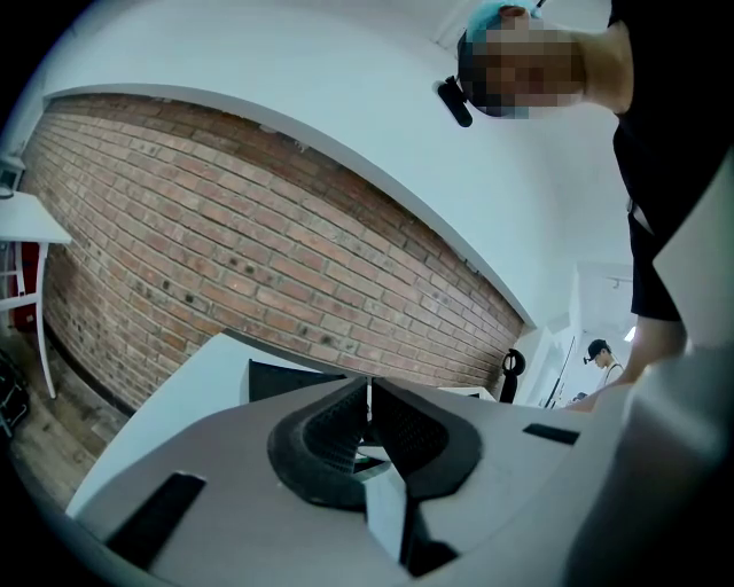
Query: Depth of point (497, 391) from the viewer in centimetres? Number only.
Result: 116.8
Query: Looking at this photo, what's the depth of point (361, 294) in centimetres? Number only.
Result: 63.3
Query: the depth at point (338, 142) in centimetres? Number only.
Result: 40.6
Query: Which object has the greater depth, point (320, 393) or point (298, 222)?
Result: point (298, 222)
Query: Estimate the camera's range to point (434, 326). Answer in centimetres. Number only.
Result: 78.2
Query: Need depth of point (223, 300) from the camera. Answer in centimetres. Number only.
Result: 46.2
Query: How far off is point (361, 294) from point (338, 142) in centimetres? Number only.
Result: 50.1
